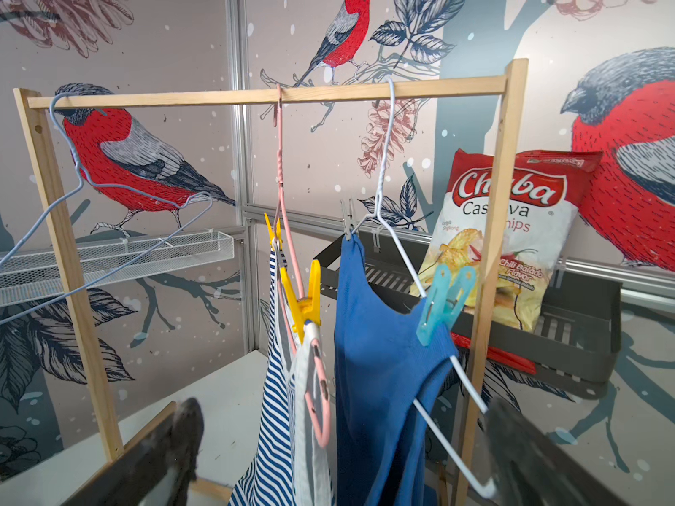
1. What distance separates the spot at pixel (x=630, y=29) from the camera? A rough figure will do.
0.32 m.
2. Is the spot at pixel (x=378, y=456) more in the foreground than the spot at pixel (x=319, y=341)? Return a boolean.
False
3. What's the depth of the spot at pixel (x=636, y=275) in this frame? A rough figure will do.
0.32 m.
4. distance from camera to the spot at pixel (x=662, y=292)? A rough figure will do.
0.30 m.
